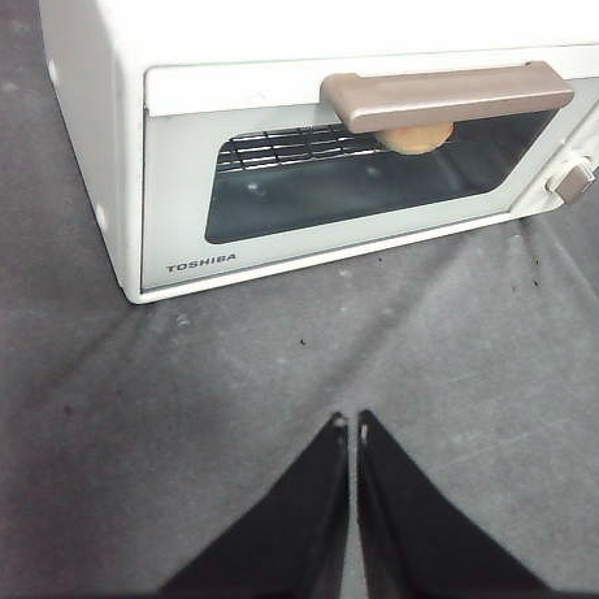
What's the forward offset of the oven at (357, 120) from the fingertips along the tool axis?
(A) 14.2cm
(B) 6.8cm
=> (A)
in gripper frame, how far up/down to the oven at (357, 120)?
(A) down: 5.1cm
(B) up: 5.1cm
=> (B)
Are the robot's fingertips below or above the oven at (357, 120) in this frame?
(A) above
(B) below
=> (B)
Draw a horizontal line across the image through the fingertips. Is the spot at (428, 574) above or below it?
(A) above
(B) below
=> (B)
